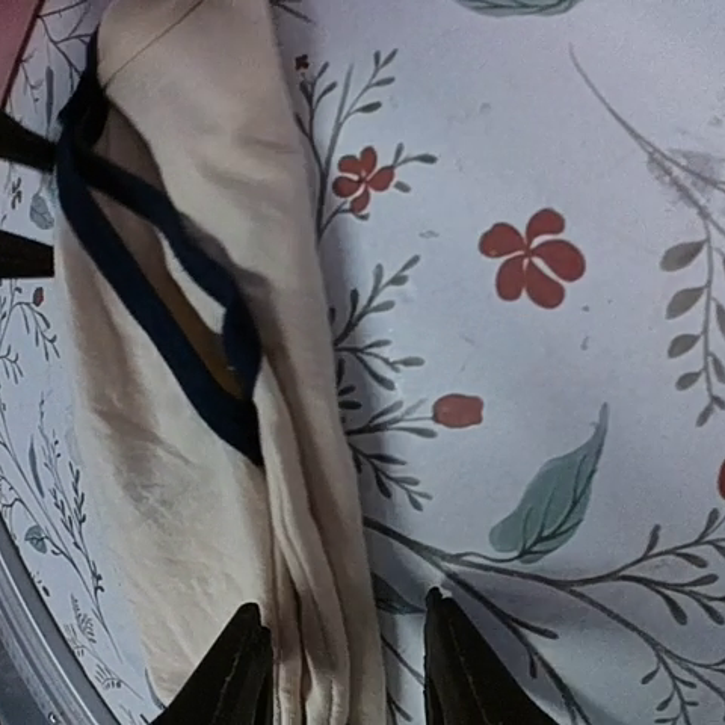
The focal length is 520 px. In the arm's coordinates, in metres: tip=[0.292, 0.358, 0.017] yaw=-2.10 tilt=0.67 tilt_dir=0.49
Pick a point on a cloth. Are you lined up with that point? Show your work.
Cloth: at (219, 468)
Where the gripper would land if lowered vertically: (363, 608)
Gap right in the picture ≈ -0.035 m
Gap up in the picture ≈ 0.027 m
Picture right, in the arm's axes = (cos(yaw), sin(yaw)) = (cos(-2.10), sin(-2.10)) = (-0.505, -0.863)
Picture up, in the arm's axes = (-sin(yaw), cos(yaw)) = (0.863, -0.505)
Move = gap right * picture right + gap up * picture up = -0.035 * (-0.505, -0.863) + 0.027 * (0.863, -0.505) = (0.041, 0.017) m
New position = tip + move = (0.292, 0.358) + (0.041, 0.017) = (0.333, 0.375) m
Distance to move = sqrt(0.041^2 + 0.017^2) = 0.044 m
Lined up (within 0.02 m)? 0.044 >= 0.02, so no
